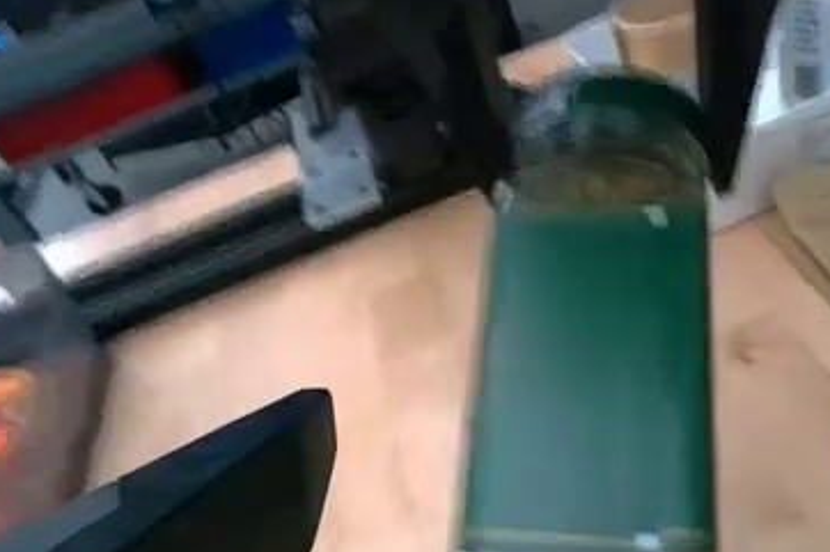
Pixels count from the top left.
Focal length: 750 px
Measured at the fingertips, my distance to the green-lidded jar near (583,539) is 0.017 meters.
